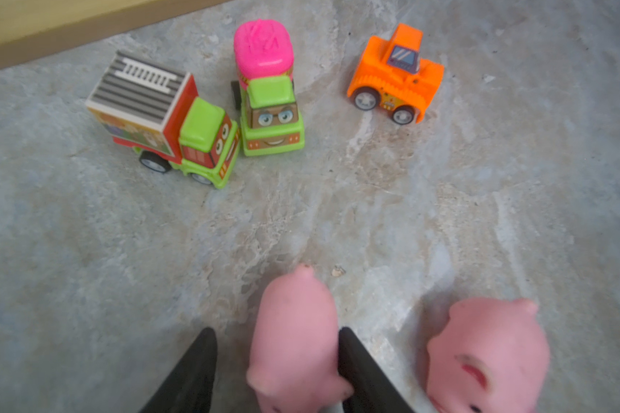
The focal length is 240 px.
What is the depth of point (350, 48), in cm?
15.2
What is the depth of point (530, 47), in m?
0.165
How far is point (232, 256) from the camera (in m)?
0.110
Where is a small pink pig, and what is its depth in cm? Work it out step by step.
Location: (292, 336)
Edges: (250, 350), (337, 332)
Span in the image = √((337 − 250)² + (350 − 332)²) = 89 px
Actual span ≈ 3.0 cm
Distance = focal length × actual span / span in the image = 240 × 3.0 / 89 = 8.1 cm
